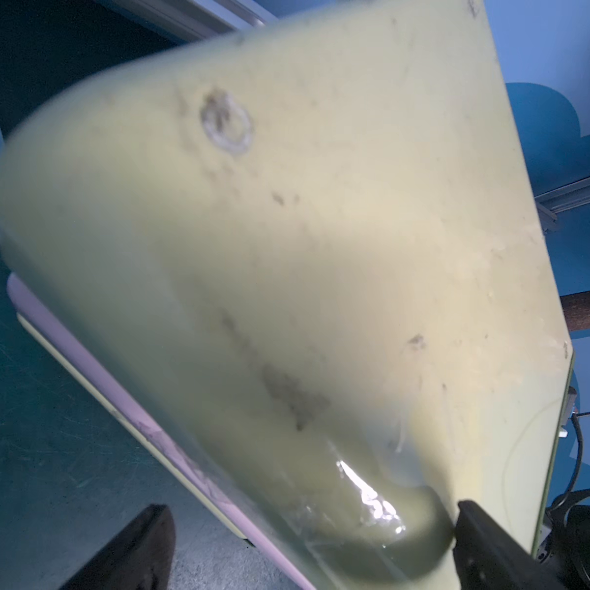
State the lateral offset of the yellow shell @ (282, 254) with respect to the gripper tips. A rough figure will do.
Left: 6 mm
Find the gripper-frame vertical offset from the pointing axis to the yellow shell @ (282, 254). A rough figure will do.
Up: 69 mm
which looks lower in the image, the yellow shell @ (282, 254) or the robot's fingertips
The robot's fingertips
